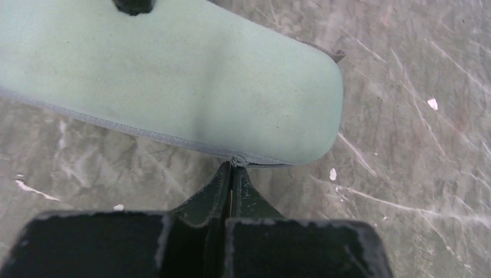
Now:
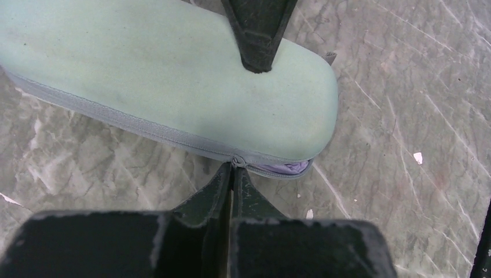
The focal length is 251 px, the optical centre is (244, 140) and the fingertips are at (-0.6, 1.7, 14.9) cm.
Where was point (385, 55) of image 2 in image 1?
[382, 10]
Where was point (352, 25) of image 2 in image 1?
out of view
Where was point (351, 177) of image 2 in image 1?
[368, 132]
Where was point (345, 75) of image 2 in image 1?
[346, 35]
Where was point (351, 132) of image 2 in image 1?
[361, 89]
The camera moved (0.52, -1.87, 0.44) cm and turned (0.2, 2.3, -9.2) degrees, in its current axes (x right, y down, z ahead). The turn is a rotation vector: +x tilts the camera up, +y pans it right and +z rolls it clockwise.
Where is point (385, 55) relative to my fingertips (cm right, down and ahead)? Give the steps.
In image 1: (382, 10)
Lens distortion: small
With the camera's turn undone = (382, 10) rotated by (-0.2, -2.3, 9.2) degrees = (387, 36)
Shift in y = 36 - 55 = -19 px
Pixels from centre = 36 - 140 = -104 px
Depth = (focal length * move down - pixels from centre * move ahead) / shift = (251 * (-1.87) - (-104) * 0.44) / (-19) = (-469.37 - (-45.76)) / (-19) = -423.61 / (-19) = 22.3 cm
Right of the camera = (x - centre x) * depth / focal length = (385 - 244) * 22.3 / 251 = 12.5 cm
Down from the camera = (y - centre y) * depth / focal length = (55 - 140) * 22.3 / 251 = -7.6 cm
From the fingertips = (right, down, depth) - fingertips = (12.5, -7.6, 22.3) - (-0.6, 1.7, 14.9) = (13.1, -9.3, 7.4) cm
Between the fingers? no
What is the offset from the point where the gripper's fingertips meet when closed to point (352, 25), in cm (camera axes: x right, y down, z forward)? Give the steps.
In image 1: out of view, so can't triangulate
Estimated depth: about 21.6 cm
Right of the camera = (x - centre x) * depth / focal length = (352 - 244) * 21.6 / 251 = 9.3 cm
Down from the camera = (y - centre y) * depth / focal length = (25 - 140) * 21.6 / 251 = -9.9 cm
From the fingertips = (right, down, depth) - fingertips = (9.3, -9.9, 21.6) - (-0.6, 1.7, 14.9) = (9.9, -11.6, 6.7) cm
Between the fingers? no
